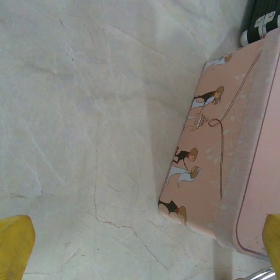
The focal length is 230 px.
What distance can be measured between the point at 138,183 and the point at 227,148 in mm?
82

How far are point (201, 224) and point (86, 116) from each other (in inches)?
4.66

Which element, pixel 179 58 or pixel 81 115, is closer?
pixel 81 115

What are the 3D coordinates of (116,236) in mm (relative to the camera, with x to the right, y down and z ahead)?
(-20, 80, 192)

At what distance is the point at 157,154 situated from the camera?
213mm

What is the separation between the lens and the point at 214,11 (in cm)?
25.5

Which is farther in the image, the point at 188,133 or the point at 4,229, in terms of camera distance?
the point at 188,133

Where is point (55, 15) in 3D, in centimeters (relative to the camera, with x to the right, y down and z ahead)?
(-6.3, -9.2, 17.1)

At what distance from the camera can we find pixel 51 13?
0.17m

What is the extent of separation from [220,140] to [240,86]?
1.94 inches

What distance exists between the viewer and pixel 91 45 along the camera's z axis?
184 millimetres

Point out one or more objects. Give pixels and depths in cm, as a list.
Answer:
- pink tin [265,145]: 15.6 cm

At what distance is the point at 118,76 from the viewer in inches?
7.68

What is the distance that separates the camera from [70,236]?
0.569 ft

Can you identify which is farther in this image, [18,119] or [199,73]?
[199,73]

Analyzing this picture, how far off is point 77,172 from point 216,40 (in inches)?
8.19

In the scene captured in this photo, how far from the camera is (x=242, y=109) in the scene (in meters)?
0.17

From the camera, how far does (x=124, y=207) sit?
19.6 centimetres
